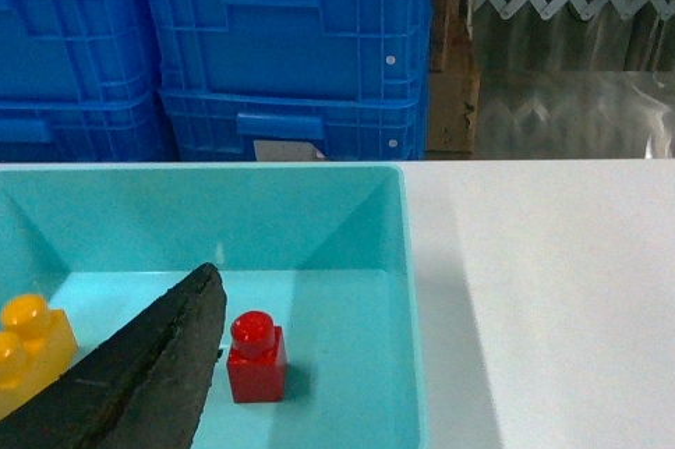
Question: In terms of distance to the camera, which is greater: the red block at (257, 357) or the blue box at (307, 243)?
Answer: That would be the blue box.

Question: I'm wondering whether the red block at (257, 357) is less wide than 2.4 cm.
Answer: No

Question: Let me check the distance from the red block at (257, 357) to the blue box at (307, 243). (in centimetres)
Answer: 12.4 cm

